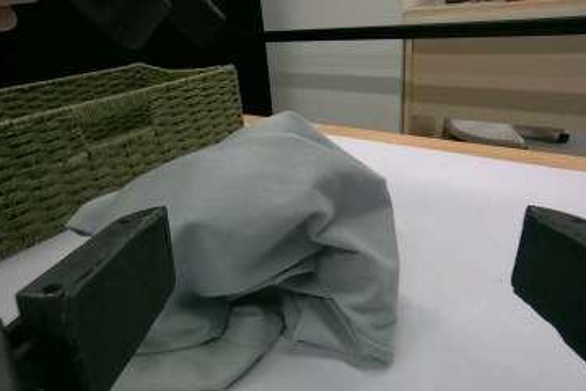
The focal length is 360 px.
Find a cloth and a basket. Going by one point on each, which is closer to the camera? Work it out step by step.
Cloth: pixel (279, 206), depth ≈ 19.2 cm
Basket: pixel (67, 134), depth ≈ 36.1 cm
Compare the depths: 19.2 < 36.1
Answer: cloth
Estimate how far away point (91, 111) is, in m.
0.374
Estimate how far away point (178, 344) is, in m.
0.228
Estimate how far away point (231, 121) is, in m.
0.531
